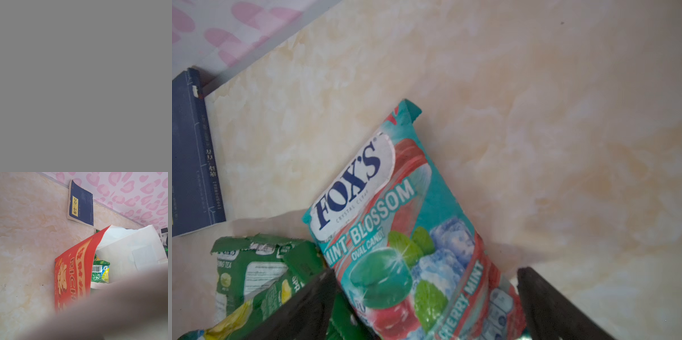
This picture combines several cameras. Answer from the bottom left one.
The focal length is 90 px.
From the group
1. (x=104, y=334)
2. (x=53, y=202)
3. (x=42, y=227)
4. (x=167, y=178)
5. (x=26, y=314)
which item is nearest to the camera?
(x=104, y=334)

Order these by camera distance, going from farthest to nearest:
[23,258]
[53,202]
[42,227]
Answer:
[53,202], [42,227], [23,258]

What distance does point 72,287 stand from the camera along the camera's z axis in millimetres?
153

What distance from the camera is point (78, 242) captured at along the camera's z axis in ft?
1.312

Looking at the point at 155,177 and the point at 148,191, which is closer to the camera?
the point at 155,177

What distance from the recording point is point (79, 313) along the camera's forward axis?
168mm

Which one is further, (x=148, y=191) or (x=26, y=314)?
(x=148, y=191)

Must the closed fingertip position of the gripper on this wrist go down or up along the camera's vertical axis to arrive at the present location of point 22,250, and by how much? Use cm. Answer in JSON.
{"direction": "up", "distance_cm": 6.8}

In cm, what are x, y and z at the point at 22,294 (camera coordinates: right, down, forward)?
(-17.9, 10.4, 27.9)

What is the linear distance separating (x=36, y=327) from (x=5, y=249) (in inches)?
9.25

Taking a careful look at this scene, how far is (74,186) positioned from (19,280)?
43.4 cm

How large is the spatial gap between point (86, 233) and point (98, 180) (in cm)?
24.6

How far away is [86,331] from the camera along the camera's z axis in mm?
122

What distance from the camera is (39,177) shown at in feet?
1.297

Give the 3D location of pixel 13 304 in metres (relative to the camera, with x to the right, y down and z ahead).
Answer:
(-0.195, 0.126, 0.264)

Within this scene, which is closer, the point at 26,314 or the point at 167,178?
the point at 26,314

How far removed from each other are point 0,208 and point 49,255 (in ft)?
0.666

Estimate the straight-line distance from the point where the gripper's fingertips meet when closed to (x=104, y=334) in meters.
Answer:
0.112

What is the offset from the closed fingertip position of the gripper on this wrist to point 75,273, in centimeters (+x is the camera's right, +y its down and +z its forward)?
(-1.5, -2.6, 5.0)

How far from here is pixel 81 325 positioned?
0.067m

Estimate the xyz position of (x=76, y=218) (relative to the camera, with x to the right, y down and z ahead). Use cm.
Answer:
(-3.1, -15.3, 40.8)

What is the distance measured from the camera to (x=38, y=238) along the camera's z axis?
0.335 metres

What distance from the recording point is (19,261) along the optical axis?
294mm

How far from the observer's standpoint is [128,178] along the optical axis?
1.407 feet

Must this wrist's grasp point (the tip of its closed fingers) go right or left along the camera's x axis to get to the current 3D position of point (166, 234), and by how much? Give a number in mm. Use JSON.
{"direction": "right", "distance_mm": 383}

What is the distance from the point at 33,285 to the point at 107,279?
0.227 meters

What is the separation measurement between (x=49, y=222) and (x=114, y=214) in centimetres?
39.2
